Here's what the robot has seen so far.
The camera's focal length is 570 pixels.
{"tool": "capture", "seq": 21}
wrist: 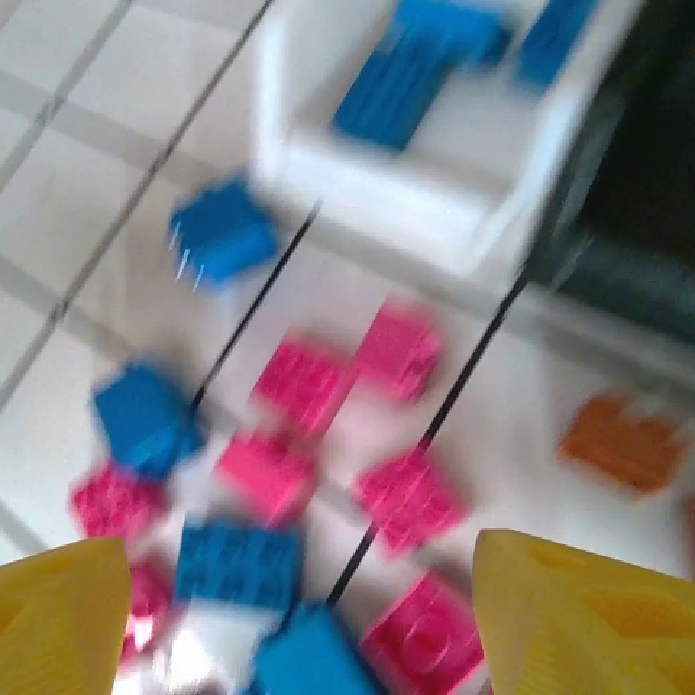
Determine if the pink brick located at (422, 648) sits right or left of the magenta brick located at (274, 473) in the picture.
right
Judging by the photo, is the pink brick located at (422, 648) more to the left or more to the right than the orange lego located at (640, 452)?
left
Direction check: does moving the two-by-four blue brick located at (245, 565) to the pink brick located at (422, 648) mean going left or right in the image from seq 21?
right
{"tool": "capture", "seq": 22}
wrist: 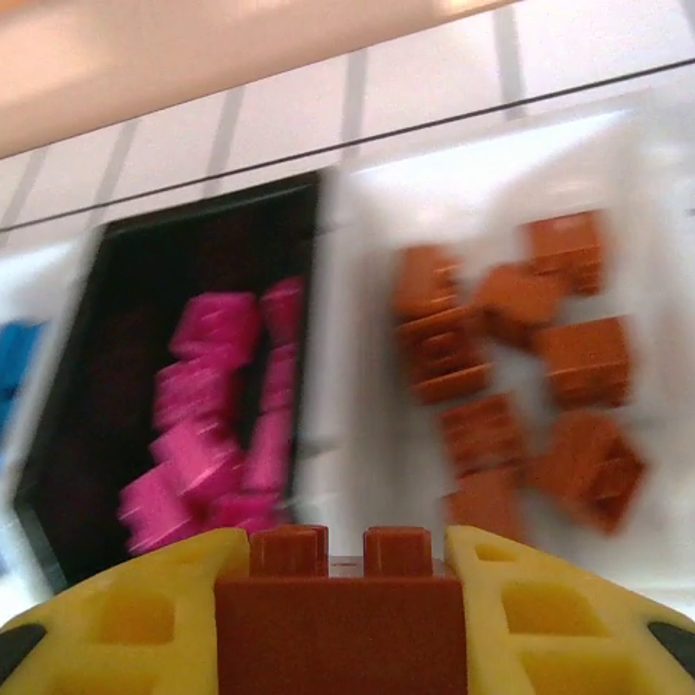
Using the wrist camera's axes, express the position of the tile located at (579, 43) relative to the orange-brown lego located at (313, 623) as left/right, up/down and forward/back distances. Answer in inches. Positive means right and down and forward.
5.9, -8.3, 10.7
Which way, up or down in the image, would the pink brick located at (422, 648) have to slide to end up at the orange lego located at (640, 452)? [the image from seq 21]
up
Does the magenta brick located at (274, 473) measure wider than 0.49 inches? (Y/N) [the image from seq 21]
Y
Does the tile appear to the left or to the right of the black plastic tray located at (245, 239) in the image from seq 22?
right
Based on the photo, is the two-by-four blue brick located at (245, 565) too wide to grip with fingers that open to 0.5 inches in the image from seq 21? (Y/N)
Y
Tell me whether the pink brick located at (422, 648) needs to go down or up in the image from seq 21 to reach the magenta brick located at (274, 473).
up
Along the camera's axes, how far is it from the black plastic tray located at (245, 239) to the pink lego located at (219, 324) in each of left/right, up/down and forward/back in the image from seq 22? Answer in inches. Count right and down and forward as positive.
-0.7, 1.5, 1.2
